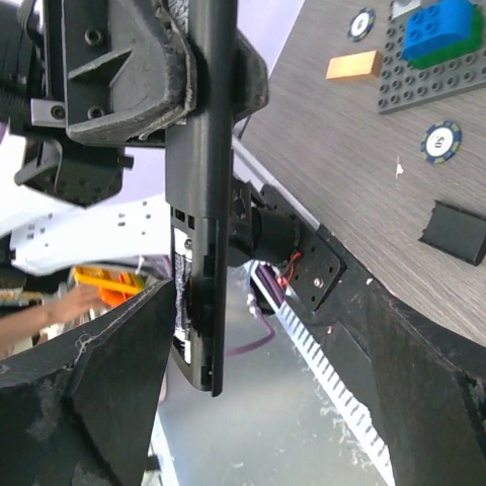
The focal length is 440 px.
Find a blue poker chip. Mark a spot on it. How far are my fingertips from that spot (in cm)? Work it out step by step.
Where the fingertips would meet: pixel (268, 294), depth ~ 14.9 cm
Blue poker chip: pixel (440, 142), depth ~ 39.9 cm
Forward = object depth - fingertip depth = 39.9 - 14.9 = 25.0 cm
Right of the fingertips ~ 15.2 cm
Down from the fingertips ~ -11.0 cm
Straight-line distance = sqrt(forward**2 + right**2 + down**2) = sqrt(25.0**2 + 15.2**2 + (-11.0)**2) = 31.3 cm
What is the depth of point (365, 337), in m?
0.43
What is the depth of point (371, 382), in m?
0.41
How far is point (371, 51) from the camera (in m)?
0.50
